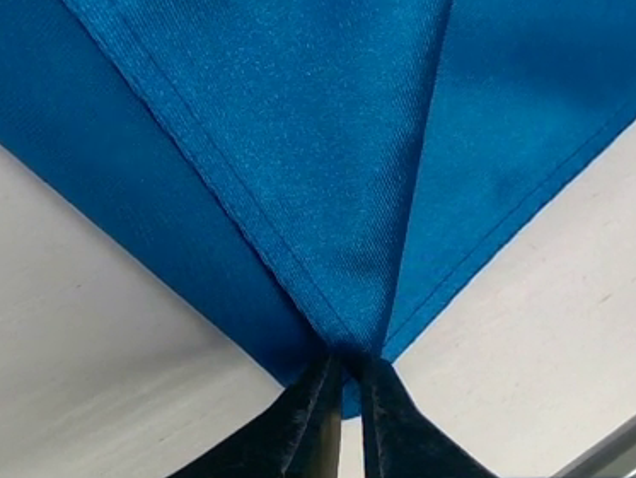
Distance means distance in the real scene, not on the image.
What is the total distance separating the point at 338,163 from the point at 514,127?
0.147 feet

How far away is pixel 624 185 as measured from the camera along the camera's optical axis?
0.609 ft

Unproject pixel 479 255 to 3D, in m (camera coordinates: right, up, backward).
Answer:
(0.042, -0.004, -0.169)

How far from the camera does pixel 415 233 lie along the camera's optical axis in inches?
6.24

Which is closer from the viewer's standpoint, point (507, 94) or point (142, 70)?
point (142, 70)

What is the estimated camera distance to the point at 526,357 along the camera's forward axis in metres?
0.203

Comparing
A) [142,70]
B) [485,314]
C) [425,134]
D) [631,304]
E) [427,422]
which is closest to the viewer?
[427,422]

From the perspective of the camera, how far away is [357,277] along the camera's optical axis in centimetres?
15.7

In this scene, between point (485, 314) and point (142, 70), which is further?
point (485, 314)

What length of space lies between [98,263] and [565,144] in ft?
0.371

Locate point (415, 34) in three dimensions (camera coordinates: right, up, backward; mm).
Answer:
(20, 41, -137)

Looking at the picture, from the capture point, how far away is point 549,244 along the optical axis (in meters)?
0.184

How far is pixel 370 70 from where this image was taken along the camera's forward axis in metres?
0.137

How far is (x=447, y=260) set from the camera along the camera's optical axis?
166mm

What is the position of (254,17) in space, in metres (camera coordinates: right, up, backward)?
(-0.011, 0.040, -0.125)

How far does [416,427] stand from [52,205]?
0.076 metres

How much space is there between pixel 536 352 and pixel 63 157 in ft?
0.488

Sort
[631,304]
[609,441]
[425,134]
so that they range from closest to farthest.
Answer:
1. [425,134]
2. [631,304]
3. [609,441]

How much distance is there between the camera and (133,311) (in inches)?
5.55

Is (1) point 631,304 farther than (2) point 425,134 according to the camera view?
Yes

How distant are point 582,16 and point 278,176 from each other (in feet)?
0.253

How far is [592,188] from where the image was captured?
0.181 m

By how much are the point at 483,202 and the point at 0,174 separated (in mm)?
104
